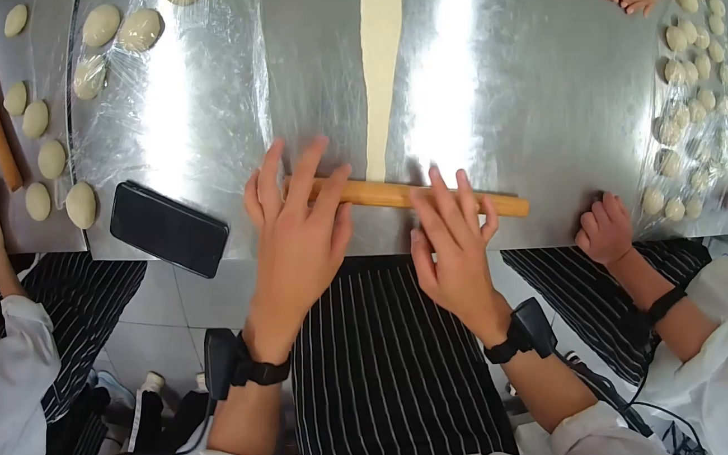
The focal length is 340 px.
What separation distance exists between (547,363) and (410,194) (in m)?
0.270

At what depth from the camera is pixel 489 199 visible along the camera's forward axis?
0.388 m

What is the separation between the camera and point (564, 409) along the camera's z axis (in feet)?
1.106

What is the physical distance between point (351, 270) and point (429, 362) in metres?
0.333

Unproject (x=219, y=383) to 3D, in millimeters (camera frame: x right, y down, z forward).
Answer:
(-144, 149, 288)

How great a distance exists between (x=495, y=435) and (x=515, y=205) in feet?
1.180

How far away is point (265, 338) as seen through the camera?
0.323m

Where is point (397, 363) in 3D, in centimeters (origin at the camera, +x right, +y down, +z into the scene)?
(5.5, 23.8, 56.8)

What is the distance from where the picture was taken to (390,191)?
37.9 centimetres

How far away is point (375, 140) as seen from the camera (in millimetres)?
381

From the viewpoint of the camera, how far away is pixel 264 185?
32.2cm

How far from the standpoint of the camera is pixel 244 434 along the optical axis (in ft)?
1.038

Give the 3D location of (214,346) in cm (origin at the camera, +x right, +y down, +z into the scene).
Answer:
(-14.5, 11.1, 29.2)

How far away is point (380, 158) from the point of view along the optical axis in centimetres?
38.7

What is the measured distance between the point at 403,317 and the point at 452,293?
1.052 feet

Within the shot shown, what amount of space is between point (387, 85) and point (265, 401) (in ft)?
1.221

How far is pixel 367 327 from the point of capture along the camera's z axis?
66.2cm

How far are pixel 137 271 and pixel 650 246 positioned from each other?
1367mm
